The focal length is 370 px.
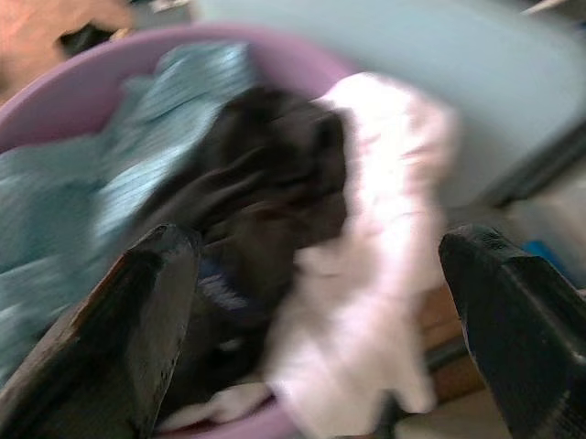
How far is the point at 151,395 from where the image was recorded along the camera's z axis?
0.07 meters

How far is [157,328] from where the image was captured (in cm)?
7.4

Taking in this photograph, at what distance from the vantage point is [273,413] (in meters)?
0.20

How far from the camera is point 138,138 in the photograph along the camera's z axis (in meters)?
0.32

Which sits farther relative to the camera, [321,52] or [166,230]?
[321,52]

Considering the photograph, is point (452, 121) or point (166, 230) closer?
point (166, 230)

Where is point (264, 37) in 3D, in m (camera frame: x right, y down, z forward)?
(-0.025, -0.150, 0.312)

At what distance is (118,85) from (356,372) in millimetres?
297

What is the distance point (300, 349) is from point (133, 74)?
0.882 ft

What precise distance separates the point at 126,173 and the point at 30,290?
0.11 m

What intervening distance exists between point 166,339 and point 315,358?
0.15 metres

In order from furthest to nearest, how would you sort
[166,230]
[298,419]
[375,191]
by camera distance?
[375,191] → [298,419] → [166,230]

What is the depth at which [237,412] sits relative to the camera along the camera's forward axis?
0.20 meters

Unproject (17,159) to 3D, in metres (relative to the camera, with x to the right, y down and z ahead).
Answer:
(-0.198, -0.040, 0.266)

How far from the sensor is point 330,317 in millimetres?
226

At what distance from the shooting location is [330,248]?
0.819 feet

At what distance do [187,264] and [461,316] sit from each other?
0.233 feet

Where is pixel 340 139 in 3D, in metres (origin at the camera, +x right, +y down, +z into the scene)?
(0.035, -0.057, 0.279)

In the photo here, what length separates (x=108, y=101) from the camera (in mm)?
321

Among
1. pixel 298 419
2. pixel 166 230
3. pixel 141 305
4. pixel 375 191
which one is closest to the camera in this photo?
pixel 141 305

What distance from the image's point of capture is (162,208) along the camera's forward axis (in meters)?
0.26

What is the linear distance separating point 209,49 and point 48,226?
0.19 meters

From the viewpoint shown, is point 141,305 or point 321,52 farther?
point 321,52
